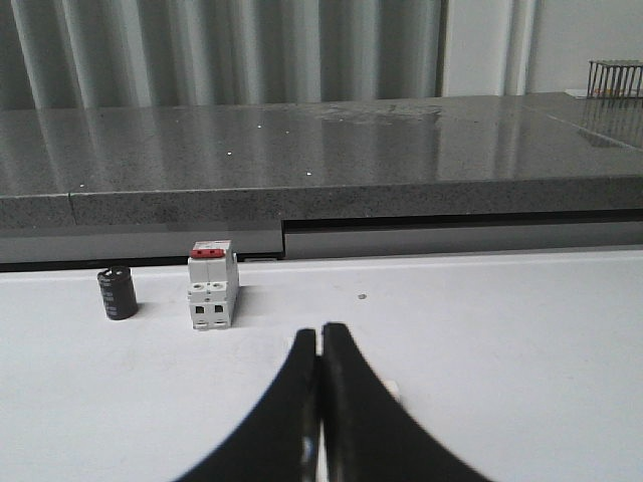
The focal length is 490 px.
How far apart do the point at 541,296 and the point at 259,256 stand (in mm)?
314

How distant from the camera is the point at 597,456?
0.326 m

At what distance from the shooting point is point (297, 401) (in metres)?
0.081

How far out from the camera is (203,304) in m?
0.456

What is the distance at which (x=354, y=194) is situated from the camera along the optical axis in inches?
21.67

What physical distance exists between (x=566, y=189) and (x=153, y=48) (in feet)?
2.906

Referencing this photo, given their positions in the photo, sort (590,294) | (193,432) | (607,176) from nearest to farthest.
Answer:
(193,432) < (590,294) < (607,176)

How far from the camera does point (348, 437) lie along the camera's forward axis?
0.071 meters

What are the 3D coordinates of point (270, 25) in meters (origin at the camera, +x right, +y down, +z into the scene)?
(-0.102, -0.438, 1.070)

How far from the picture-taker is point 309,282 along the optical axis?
21.51 inches

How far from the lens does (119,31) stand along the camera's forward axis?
3.498 ft

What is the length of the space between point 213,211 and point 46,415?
256mm

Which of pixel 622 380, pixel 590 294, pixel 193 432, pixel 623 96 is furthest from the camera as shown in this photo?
pixel 623 96

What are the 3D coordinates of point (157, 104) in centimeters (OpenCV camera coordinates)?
(-36.2, -28.0, 111.8)

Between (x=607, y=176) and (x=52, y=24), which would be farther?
(x=52, y=24)

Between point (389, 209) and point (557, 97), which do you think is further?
point (557, 97)

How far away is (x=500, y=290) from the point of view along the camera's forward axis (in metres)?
0.518

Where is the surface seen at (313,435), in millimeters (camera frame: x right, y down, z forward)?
(-1, 30, 73)

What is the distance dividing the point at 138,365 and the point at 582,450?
1.126 ft

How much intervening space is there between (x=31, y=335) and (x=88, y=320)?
0.050m

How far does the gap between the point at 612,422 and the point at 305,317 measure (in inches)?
10.25

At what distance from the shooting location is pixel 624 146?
0.662 meters

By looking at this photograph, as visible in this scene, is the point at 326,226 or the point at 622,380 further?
the point at 326,226
